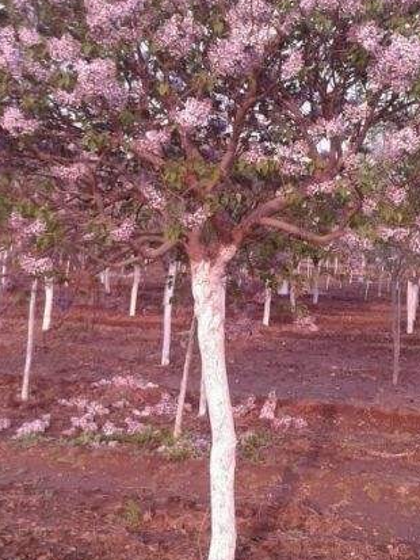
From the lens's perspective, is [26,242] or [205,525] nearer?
[26,242]

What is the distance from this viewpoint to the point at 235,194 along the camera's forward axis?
8668 millimetres

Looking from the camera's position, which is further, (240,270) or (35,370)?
(35,370)

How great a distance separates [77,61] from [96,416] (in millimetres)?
12909

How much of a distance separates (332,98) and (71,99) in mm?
3242

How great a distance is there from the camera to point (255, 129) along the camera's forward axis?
30.0 feet

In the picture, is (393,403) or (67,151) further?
(393,403)

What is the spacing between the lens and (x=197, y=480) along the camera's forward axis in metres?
13.5

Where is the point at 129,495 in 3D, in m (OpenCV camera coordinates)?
(-1.49, 3.98, 12.88)

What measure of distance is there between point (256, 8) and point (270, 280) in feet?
15.1

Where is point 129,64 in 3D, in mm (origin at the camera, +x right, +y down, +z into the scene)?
(-953, -2549, 8235)

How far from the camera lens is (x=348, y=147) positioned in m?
8.42

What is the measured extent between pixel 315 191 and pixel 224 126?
191cm

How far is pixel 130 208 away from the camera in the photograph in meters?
9.04

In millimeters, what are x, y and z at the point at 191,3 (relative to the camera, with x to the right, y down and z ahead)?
(-204, -3089, 7773)

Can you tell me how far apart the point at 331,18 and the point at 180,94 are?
197 cm

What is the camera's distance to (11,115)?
7263 mm

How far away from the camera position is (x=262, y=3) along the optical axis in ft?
24.1

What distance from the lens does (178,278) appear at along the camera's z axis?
519 inches

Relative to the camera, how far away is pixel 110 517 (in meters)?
11.7

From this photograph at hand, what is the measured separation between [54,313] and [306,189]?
29.3 m

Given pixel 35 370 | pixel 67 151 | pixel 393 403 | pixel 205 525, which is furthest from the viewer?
pixel 35 370

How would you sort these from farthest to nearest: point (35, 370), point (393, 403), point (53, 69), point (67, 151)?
point (35, 370) → point (393, 403) → point (67, 151) → point (53, 69)
